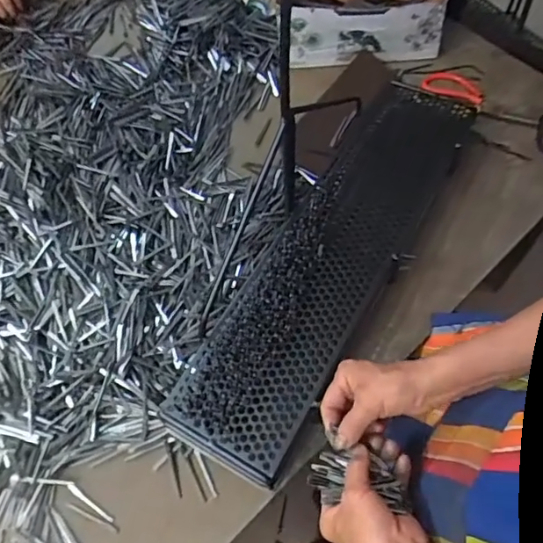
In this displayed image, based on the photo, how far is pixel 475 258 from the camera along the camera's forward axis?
72.0cm

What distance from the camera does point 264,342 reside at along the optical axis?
610 mm

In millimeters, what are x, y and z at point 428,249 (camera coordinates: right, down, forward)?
(214, -31, 733)

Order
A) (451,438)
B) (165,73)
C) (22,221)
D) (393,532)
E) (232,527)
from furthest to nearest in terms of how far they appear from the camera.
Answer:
(165,73), (22,221), (232,527), (451,438), (393,532)

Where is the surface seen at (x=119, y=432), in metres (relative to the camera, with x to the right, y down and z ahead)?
(-0.180, 0.192, 0.638)

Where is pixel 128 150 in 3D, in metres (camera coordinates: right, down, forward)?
(-0.227, -0.192, 0.851)

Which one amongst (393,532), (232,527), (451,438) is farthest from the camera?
(232,527)

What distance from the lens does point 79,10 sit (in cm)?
109.0

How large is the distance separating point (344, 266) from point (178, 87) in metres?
0.49

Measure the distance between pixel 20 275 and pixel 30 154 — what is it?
202 mm

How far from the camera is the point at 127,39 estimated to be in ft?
3.38

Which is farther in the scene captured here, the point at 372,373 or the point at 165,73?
the point at 165,73

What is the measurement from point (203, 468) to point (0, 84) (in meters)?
0.79

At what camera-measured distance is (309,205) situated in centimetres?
70.0

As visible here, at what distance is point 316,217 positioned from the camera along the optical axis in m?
0.69

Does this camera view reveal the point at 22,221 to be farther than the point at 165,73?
No

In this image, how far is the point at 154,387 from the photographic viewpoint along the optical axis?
656 mm

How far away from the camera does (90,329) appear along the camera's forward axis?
0.71 metres

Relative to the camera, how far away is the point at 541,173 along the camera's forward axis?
0.78m

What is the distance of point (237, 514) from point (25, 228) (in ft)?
1.65

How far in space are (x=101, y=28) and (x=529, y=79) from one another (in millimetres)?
791

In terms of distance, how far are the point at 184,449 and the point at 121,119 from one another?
0.55 meters

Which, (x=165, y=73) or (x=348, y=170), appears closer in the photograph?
(x=348, y=170)
